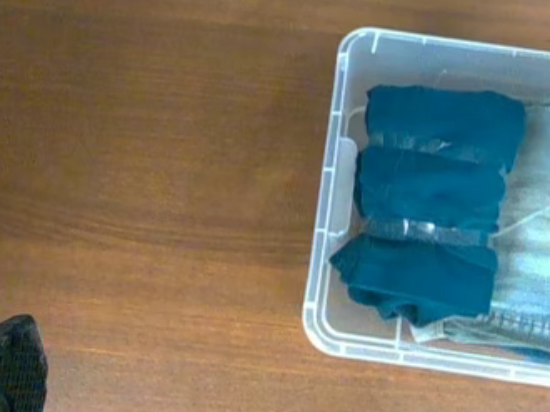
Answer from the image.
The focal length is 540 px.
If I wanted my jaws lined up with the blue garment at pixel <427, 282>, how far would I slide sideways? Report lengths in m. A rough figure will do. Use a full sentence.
With respect to the gripper tips, the lateral displacement of the blue garment at pixel <427, 282> is 0.09 metres to the right.
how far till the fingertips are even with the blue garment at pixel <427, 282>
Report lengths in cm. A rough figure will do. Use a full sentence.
Depth-wise, along the approach, the blue garment at pixel <427, 282> lies in front of the fingers by 27 centimetres.
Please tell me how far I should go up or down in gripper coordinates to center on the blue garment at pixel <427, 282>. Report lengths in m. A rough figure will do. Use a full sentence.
The up/down offset of the blue garment at pixel <427, 282> from the tool axis, in the end effector's frame, is 0.21 metres down.
